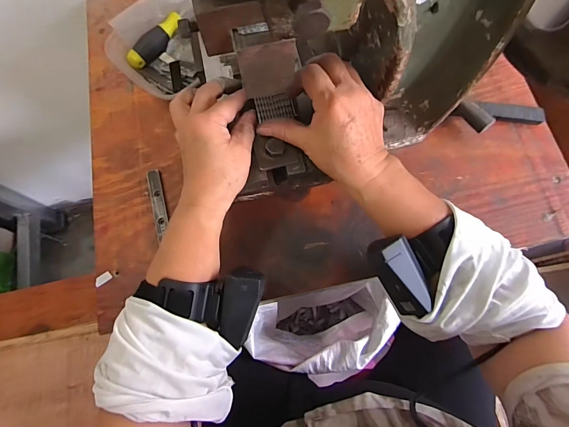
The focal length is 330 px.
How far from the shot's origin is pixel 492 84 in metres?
0.470

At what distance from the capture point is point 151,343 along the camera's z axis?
25.6cm

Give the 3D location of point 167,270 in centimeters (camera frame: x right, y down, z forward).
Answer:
(-9.6, 4.7, 27.3)

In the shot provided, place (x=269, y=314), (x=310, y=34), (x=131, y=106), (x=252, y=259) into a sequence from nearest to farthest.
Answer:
(x=310, y=34), (x=252, y=259), (x=131, y=106), (x=269, y=314)

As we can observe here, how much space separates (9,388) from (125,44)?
1.763 ft

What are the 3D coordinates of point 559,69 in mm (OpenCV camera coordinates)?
(237, -124, 287)

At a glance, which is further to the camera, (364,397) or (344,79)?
(364,397)

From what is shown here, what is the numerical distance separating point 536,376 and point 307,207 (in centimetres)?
26.4

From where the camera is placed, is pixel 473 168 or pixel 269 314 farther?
pixel 269 314

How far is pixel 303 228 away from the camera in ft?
1.330

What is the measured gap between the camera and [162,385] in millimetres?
254

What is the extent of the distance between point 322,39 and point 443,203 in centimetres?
23.0

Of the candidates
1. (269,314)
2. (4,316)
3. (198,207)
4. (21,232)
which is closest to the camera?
(198,207)

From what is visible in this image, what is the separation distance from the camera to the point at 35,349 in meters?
0.521

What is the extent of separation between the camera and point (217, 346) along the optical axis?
0.274 meters

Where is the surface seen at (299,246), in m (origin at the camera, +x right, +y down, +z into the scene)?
(0.017, 0.039, 0.398)

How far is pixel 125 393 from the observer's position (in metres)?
0.249

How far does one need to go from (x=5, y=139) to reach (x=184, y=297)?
3.177 feet

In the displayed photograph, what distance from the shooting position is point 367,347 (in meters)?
0.600

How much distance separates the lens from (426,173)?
16.83 inches

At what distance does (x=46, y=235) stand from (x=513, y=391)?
1326mm

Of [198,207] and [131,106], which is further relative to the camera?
[131,106]

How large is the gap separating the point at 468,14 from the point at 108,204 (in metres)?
0.441
